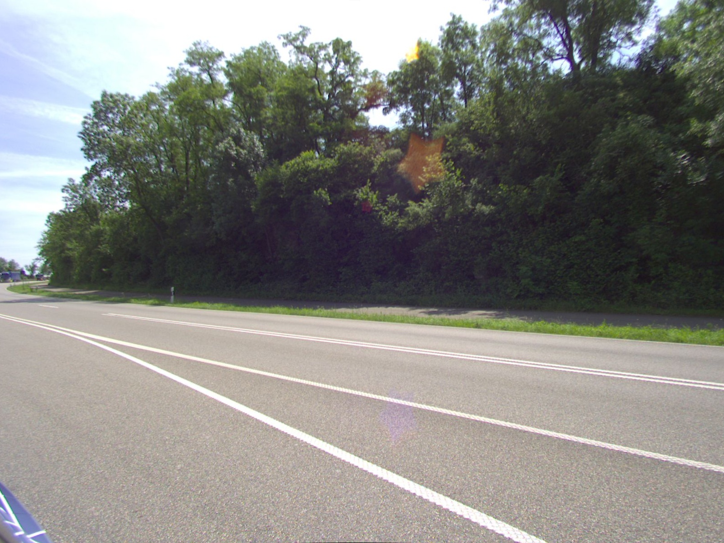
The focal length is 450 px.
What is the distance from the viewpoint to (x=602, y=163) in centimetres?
1762

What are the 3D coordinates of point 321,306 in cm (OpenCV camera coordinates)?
(-224, 185, 2465)

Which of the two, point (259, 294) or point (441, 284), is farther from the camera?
point (259, 294)

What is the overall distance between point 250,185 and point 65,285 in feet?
201

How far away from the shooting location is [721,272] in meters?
16.2

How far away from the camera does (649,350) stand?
8524 mm

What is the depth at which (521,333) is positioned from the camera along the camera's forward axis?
36.6ft

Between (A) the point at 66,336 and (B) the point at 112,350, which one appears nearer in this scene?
(B) the point at 112,350

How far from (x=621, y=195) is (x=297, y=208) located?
679 inches

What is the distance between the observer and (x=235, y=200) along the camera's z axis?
30331mm

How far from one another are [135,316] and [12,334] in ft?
18.5

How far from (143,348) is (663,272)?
668 inches

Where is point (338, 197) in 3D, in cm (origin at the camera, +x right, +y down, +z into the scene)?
(-140, -420, 2643)

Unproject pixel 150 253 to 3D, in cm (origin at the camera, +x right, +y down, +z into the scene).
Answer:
(-2341, -193, 4958)

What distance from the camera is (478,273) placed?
828 inches

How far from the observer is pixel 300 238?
93.9 ft

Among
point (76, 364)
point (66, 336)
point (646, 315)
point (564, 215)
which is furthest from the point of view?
point (564, 215)

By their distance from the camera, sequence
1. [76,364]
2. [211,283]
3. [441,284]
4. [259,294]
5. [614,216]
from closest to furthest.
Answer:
[76,364] < [614,216] < [441,284] < [259,294] < [211,283]

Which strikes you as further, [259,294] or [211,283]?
[211,283]

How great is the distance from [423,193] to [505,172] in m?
6.94

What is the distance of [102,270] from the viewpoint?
5910cm

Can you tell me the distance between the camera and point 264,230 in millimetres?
31497

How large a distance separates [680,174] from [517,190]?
605 cm
